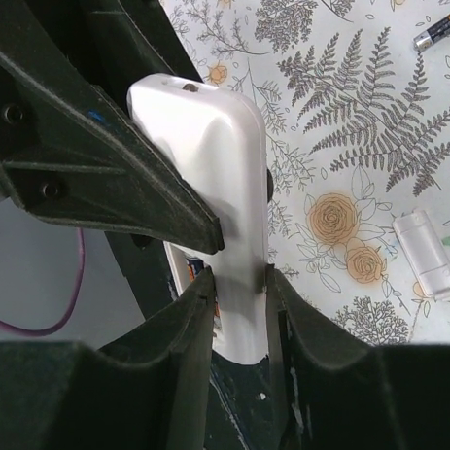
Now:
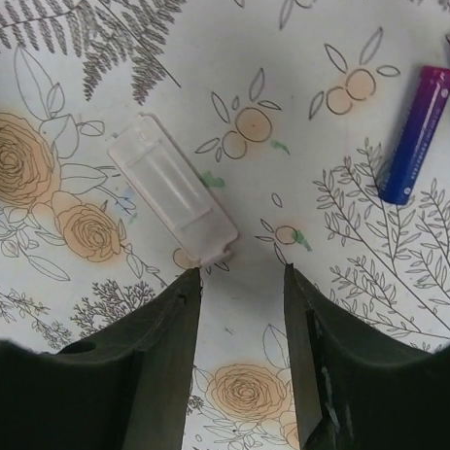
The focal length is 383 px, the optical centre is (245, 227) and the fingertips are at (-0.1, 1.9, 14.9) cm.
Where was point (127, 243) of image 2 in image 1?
[385, 273]
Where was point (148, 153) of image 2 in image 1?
[415, 228]
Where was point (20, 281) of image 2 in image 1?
[309, 288]
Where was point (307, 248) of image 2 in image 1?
out of view
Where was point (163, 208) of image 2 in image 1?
[414, 259]
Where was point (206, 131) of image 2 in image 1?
out of view
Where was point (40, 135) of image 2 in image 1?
[354, 207]
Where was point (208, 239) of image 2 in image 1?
[439, 282]
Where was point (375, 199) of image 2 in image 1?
out of view
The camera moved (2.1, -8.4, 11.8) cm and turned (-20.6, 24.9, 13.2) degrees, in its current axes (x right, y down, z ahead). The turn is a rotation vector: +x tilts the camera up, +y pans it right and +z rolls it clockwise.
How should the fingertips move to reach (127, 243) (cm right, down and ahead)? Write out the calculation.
Match in image 1: (385, 273)
Lens distortion: small
Corrected for the turn = (385, 273) rotated by (20.6, -24.9, -13.2) degrees = (204, 120)
Parallax in y = 120 - 243 = -123 px
Pixels from centre = 120 - 227 = -107 px
Depth = (focal length · move down - pixels from centre · move ahead) / parallax = (383 · (-8.4) - (-107) · 11.8) / (-123) = (-3217.2 - (-1262.6)) / (-123) = -1954.6 / (-123) = 15.9 cm
Right of the camera = (x - centre x) · depth / focal length = (127 - 245) · 15.9 / 383 = -4.9 cm
Down from the camera = (y - centre y) · depth / focal length = (243 - 227) · 15.9 / 383 = 0.7 cm
From the fingertips = (right, down, depth) - fingertips = (-4.9, 0.7, 15.9) - (-0.1, 1.9, 14.9) = (-4.8, -1.2, 1.0) cm
Would the fingertips close on that exact spot? no
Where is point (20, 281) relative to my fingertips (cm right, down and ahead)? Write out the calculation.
Match in image 1: (309, 288)
Lens distortion: small
Corrected for the turn = (309, 288) rotated by (20.6, -24.9, -13.2) degrees = (135, 151)
Parallax in y = 151 - 281 = -130 px
Pixels from centre = 151 - 227 = -76 px
Depth = (focal length · move down - pixels from centre · move ahead) / parallax = (383 · (-8.4) - (-76) · 11.8) / (-130) = (-3217.2 - (-896.8)) / (-130) = -2320.4 / (-130) = 17.8 cm
Right of the camera = (x - centre x) · depth / focal length = (20 - 245) · 17.8 / 383 = -10.5 cm
Down from the camera = (y - centre y) · depth / focal length = (281 - 227) · 17.8 / 383 = 2.5 cm
From the fingertips = (right, down, depth) - fingertips = (-10.5, 2.5, 17.8) - (-0.1, 1.9, 14.9) = (-10.4, 0.6, 2.9) cm
Would the fingertips close on that exact spot? no
